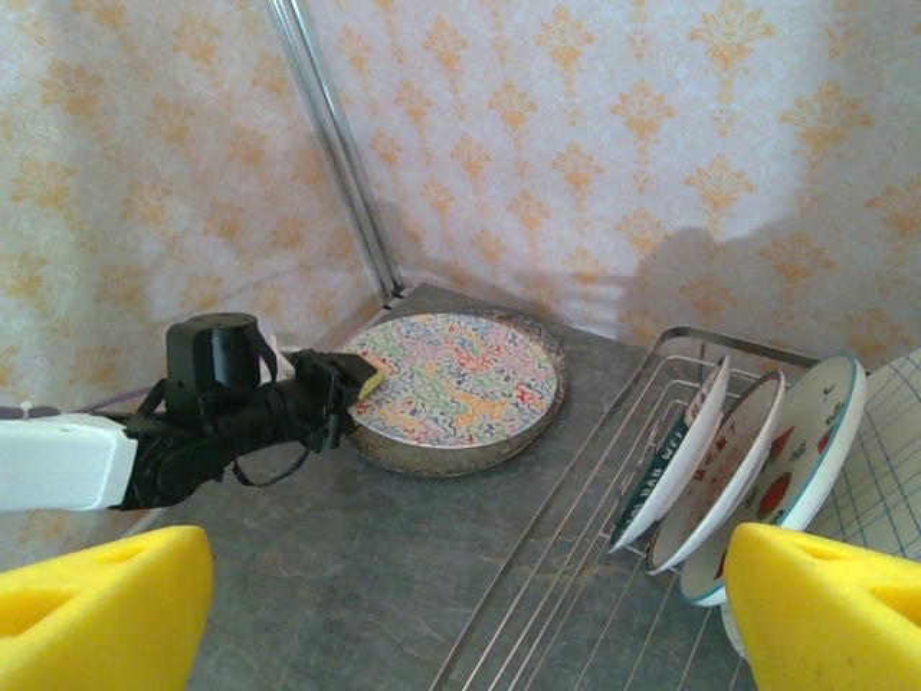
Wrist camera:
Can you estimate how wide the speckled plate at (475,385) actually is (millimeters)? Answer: ~217 mm
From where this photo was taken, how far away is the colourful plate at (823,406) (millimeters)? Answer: ~399 mm
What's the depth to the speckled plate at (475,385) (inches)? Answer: ~25.7 in
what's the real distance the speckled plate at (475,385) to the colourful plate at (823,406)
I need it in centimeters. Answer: ~35.2 cm
